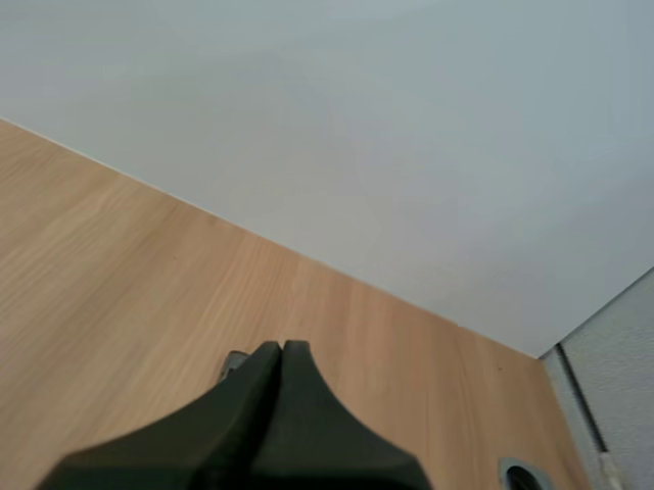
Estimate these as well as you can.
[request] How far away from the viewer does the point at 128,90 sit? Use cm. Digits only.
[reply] 45.6
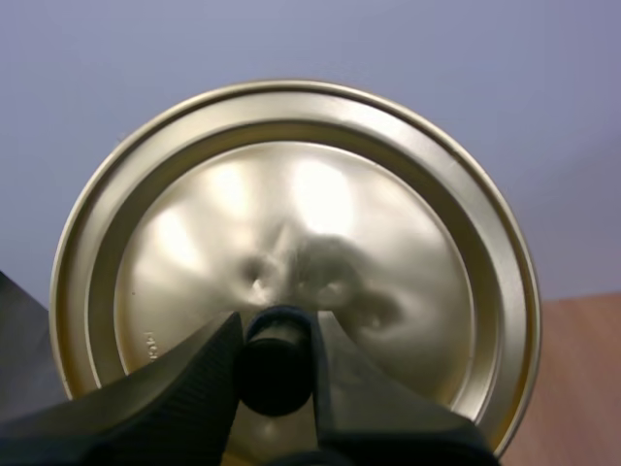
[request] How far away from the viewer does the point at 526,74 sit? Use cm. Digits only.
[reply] 32.1
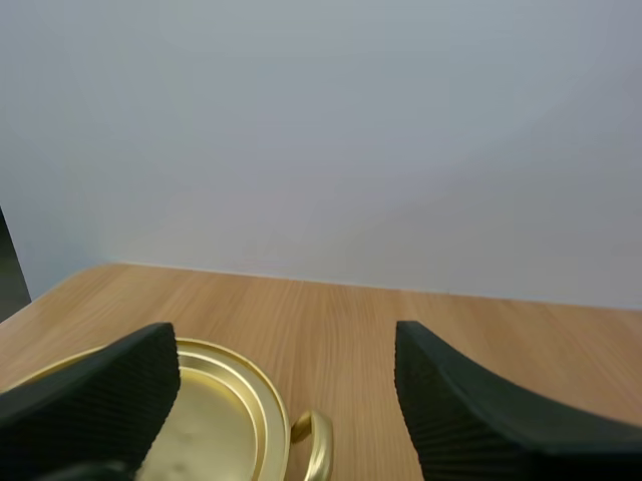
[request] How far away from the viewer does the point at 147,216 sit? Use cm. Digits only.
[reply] 49.3
